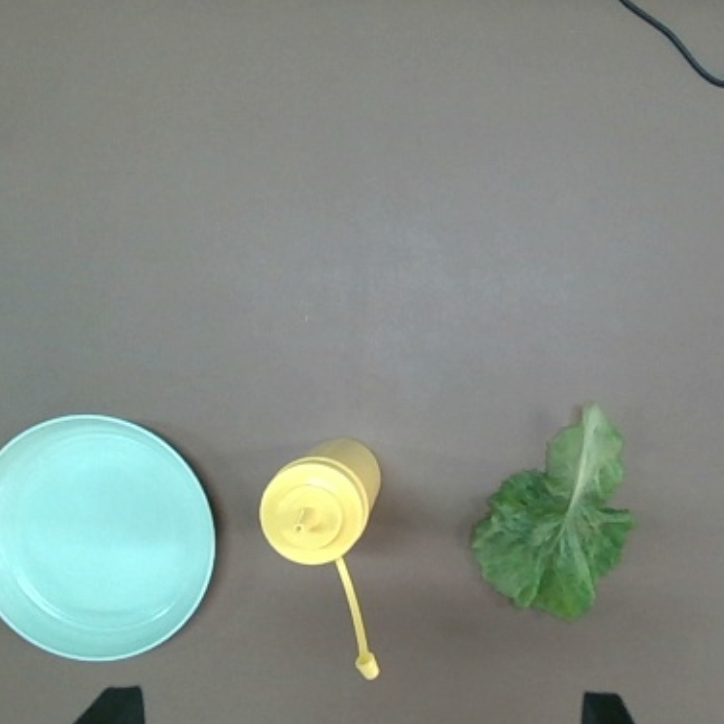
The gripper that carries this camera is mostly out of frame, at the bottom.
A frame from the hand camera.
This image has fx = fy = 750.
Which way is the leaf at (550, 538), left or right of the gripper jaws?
Right
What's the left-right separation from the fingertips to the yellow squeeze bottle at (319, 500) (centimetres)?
Left by 4.4 cm
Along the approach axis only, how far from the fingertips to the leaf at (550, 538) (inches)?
Approx. 16.3 in
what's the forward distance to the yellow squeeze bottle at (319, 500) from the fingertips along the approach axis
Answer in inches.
Approx. 10.5 in
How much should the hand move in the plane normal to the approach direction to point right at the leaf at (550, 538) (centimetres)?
Right by 11.7 cm, then down by 6.5 cm
